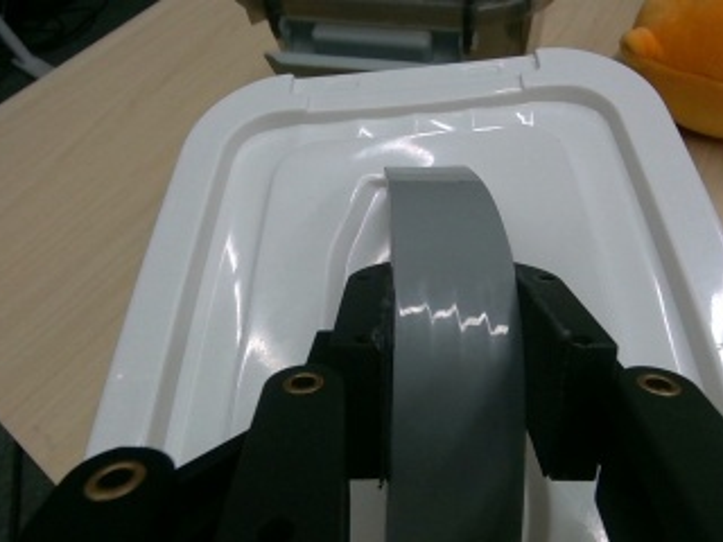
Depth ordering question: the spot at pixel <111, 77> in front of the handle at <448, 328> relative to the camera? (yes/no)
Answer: No.
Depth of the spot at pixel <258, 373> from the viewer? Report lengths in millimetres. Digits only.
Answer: 175
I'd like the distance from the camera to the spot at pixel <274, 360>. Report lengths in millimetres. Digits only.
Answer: 176
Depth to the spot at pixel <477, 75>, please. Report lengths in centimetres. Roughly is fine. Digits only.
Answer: 21
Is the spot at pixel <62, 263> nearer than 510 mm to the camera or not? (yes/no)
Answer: Yes.
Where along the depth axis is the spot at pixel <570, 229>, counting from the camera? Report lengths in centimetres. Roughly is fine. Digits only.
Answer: 18
